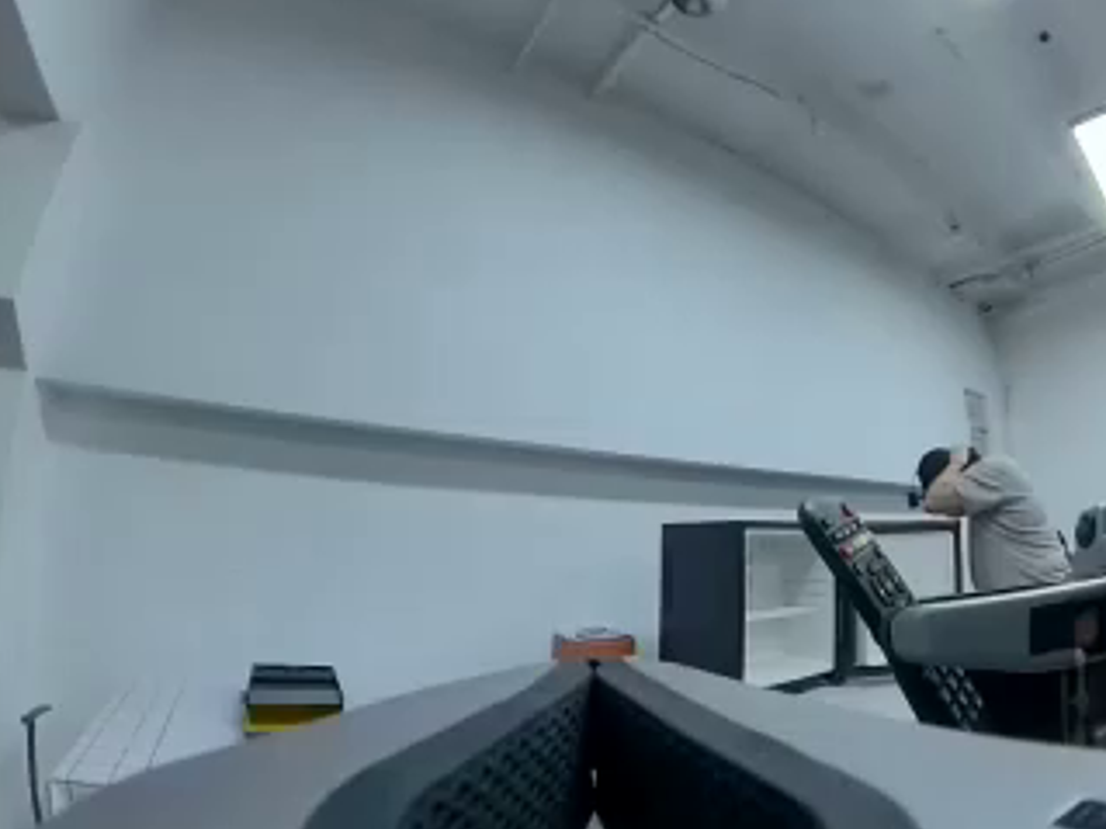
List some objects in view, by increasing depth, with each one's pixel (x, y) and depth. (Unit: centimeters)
- black cabinet: [750, 601]; 132.0 cm
- orange object: [591, 643]; 160.9 cm

